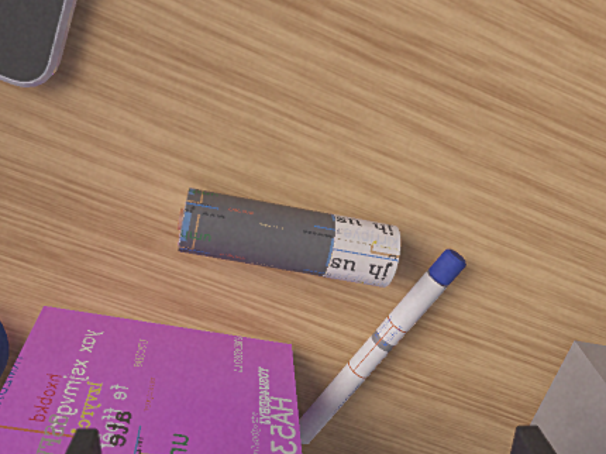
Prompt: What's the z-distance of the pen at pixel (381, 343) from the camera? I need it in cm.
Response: 24.0cm.

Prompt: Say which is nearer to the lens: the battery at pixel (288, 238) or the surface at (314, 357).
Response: The battery at pixel (288, 238).

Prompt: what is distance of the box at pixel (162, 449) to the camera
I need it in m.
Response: 0.186m.

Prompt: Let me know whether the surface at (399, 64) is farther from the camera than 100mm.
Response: Yes.

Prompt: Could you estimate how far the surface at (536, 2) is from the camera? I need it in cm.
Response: 19.9cm.

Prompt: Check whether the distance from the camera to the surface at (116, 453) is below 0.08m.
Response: No.

